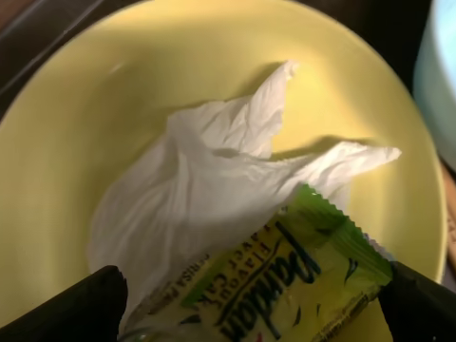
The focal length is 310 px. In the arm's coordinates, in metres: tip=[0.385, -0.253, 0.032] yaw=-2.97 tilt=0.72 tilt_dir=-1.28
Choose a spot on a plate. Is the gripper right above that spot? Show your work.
Plate: at (76, 142)
Spot straight below the gripper: (246, 279)
Offset right in the picture ≈ -0.089 m
Offset up in the picture ≈ 0.060 m
Picture right, in the arm's axes = (cos(yaw), sin(yaw)) = (cos(-2.97), sin(-2.97)) = (-0.985, -0.171)
Picture up, in the arm's axes = (-sin(yaw), cos(yaw)) = (0.171, -0.985)
Move = offset right * picture right + offset up * picture up = -0.089 * (-0.985, -0.171) + 0.060 * (0.171, -0.985) = (0.098, -0.044) m
New position = tip + move = (0.385, -0.253) + (0.098, -0.044) = (0.483, -0.297) m
Length of the move = sqrt(0.098^2 + (-0.044)^2) = 0.107 m
Lined up (within 0.02 m)? 0.107 >= 0.02, so no
